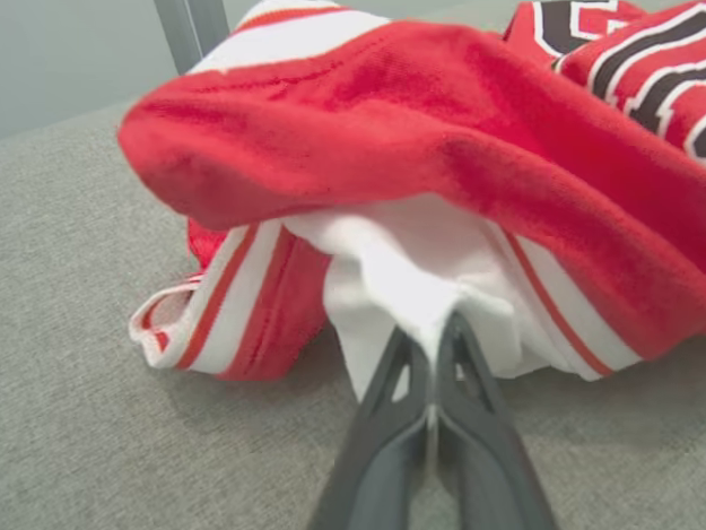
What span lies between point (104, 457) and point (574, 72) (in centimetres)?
17.4

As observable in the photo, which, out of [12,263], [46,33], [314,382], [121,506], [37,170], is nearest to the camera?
[121,506]

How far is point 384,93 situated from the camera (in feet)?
0.419

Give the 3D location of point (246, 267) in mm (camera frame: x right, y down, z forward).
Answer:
(-27, 1, 145)

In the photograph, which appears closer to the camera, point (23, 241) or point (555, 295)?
point (555, 295)

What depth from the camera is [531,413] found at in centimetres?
16.8

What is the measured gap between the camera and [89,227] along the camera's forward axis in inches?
10.07

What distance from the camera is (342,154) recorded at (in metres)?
0.114

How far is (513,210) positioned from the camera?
0.122 meters

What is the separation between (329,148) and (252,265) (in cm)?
4.3

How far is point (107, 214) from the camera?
0.263 metres

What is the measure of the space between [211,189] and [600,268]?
8.9cm

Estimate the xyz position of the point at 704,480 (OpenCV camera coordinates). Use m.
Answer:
(0.105, 0.065, 0.152)

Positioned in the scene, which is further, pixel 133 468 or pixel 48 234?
pixel 48 234

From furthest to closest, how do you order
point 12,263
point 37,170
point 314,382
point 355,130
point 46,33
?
point 46,33
point 37,170
point 12,263
point 314,382
point 355,130

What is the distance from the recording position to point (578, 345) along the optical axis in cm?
13.7

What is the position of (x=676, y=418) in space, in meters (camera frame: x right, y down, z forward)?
(0.104, 0.049, 0.165)

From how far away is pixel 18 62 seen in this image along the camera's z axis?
1.918ft

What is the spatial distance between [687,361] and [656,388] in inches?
0.70

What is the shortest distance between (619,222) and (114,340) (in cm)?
17.0

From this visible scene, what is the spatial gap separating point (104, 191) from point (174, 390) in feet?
0.445

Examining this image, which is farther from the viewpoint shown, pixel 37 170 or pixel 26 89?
pixel 26 89

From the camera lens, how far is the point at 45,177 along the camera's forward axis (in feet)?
0.974
